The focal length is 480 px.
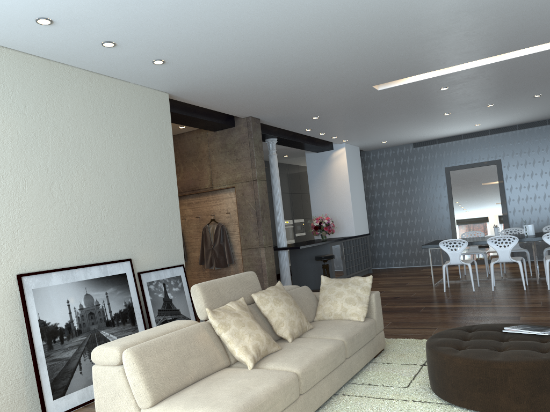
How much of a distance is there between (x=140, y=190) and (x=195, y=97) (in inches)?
59.5

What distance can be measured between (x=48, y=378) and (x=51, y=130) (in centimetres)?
208

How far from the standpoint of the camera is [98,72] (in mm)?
4681

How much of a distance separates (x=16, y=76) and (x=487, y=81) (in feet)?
18.9

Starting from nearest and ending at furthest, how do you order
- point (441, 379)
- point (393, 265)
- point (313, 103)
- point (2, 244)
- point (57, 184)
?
point (441, 379), point (2, 244), point (57, 184), point (313, 103), point (393, 265)

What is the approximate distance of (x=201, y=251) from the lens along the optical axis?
7655 mm

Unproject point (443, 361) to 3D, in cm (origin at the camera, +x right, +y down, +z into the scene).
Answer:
(111, 102, 312)

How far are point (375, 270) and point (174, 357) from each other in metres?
9.42

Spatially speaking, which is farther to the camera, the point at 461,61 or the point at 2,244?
the point at 461,61

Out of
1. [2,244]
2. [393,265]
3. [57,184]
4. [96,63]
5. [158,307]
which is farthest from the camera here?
[393,265]

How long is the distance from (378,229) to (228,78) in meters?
7.69

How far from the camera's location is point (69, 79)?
174 inches

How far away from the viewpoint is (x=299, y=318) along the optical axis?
3.93 m

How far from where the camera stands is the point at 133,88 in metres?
5.11

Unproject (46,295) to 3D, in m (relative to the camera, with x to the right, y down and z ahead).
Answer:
(-1.88, 0.74, 3.92)

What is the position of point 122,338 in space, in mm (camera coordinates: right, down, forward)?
(-956, 834, 2990)

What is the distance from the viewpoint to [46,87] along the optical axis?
13.8 feet

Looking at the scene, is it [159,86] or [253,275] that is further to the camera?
[159,86]

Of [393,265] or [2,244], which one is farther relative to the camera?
[393,265]

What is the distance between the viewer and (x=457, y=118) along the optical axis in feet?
29.5

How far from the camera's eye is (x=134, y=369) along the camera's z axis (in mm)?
2675

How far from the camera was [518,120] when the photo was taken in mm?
9939

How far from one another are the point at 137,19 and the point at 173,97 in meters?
2.15
